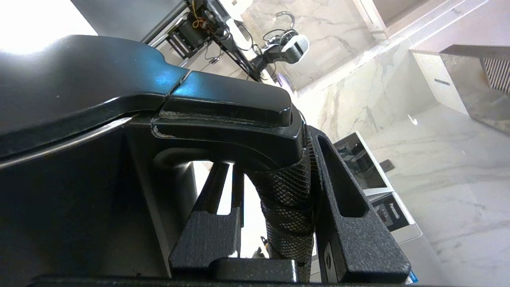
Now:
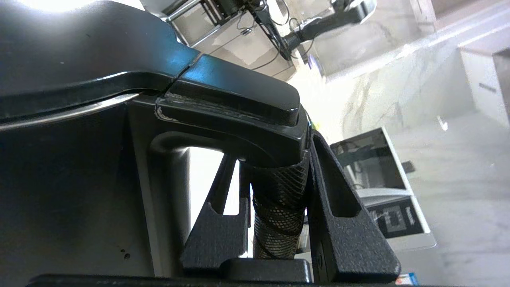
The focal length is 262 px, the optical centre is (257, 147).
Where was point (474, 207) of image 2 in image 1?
[453, 192]
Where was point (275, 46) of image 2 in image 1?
[244, 70]
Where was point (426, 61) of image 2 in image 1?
[385, 65]
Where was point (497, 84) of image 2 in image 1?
[449, 78]
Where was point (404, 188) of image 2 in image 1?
[385, 186]
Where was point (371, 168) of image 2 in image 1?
[352, 171]
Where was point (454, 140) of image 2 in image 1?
[424, 134]
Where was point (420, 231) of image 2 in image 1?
[406, 224]
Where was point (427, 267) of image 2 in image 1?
[419, 257]
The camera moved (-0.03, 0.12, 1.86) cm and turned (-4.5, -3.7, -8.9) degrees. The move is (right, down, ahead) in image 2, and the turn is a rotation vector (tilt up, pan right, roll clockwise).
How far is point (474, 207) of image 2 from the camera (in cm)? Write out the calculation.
Match in image 1: (453, 192)
Lens distortion: small
With the camera's turn undone = (453, 192) rotated by (4.5, 3.7, 8.9) degrees = (469, 205)
Shift in x = 469 − 474 = -5 px, too small to triangulate
Depth by eye ≈ 79.2 cm
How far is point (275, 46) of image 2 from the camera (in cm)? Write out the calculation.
Match in image 1: (244, 70)
Lens distortion: small
With the camera's turn undone = (244, 70) rotated by (4.5, 3.7, 8.9) degrees = (275, 47)
Shift in y = 47 − 46 = 1 px, too small to triangulate
Depth by eye ≈ 124.2 cm
